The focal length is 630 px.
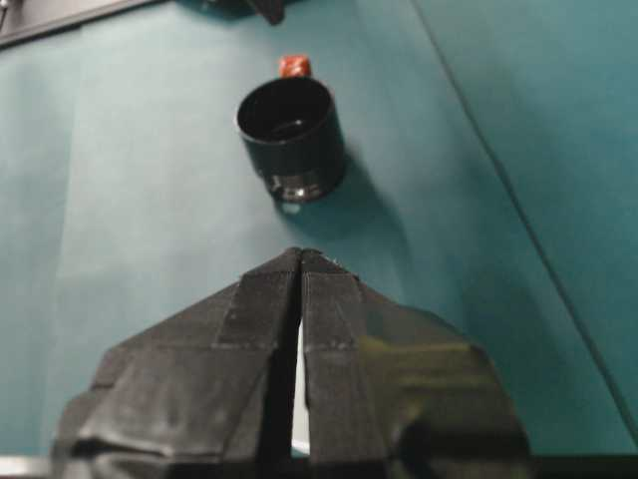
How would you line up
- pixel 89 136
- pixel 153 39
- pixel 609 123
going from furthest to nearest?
pixel 153 39, pixel 89 136, pixel 609 123

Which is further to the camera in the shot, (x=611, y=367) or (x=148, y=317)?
(x=148, y=317)

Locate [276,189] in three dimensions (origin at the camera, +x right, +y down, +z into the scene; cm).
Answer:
(-4.0, -5.8, 45.9)

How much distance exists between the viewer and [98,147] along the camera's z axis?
576 millimetres

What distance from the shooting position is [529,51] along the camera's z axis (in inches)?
21.27

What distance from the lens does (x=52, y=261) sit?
49.2 cm

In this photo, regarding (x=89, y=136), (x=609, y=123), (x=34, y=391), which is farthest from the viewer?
(x=89, y=136)

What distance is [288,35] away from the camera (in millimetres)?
631

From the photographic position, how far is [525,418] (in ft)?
1.118

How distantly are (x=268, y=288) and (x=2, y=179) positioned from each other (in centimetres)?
57.3

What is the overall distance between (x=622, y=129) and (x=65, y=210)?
0.453 metres

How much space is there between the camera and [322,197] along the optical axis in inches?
18.73

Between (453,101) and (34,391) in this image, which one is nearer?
(34,391)

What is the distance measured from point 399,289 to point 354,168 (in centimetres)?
12.5

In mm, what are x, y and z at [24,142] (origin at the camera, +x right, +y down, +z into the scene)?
(-301, -124, 606)

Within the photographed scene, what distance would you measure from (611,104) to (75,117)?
0.492 meters

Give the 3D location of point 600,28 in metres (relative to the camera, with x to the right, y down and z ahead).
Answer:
(0.236, -0.211, 0.541)

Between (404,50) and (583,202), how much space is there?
24.1 cm

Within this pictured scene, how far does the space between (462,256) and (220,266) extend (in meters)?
0.171

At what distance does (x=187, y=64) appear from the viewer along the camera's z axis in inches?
24.92

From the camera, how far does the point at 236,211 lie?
486mm

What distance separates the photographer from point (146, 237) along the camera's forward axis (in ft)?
1.601

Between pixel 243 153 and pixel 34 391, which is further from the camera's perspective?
pixel 243 153
